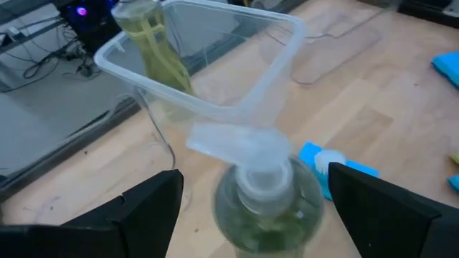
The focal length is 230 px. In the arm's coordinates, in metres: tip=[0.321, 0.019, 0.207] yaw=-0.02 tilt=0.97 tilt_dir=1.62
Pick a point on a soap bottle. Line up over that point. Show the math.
Soap bottle: at (268, 205)
Where the gripper would land: (252, 171)
Error right in the image: about 0.006 m
Error up in the image: about -0.014 m
Image right, in the arm's axes = (cos(yaw), sin(yaw)) = (cos(-0.02), sin(-0.02)) = (1.000, -0.020)
Image up, in the arm's axes = (-sin(yaw), cos(yaw)) = (0.020, 1.000)
Move = error right * image right + error up * image up = 0.006 * (1.000, -0.020) + (-0.014) * (0.020, 1.000) = (0.006, -0.014) m
Goal = tip + move = (0.321, 0.019) + (0.006, -0.014) = (0.327, 0.005) m
Length of the move = sqrt(0.006^2 + (-0.014)^2) = 0.015 m
Lined up to begin with (within 0.02 m)? 0.015 < 0.02, so yes
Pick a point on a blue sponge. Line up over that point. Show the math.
Blue sponge: at (310, 150)
Where the gripper would land: (252, 171)
Error right in the image: about 0.084 m
Error up in the image: about 0.127 m
Image right, in the arm's axes = (cos(yaw), sin(yaw)) = (cos(-0.02), sin(-0.02)) = (1.000, -0.020)
Image up, in the arm's axes = (-sin(yaw), cos(yaw)) = (0.020, 1.000)
Move = error right * image right + error up * image up = 0.084 * (1.000, -0.020) + 0.127 * (0.020, 1.000) = (0.087, 0.125) m
Goal = tip + move = (0.321, 0.019) + (0.087, 0.125) = (0.408, 0.144) m
Length of the move = sqrt(0.087^2 + 0.125^2) = 0.152 m
Lined up to begin with (within 0.02 m)? 0.152 >= 0.02, so no
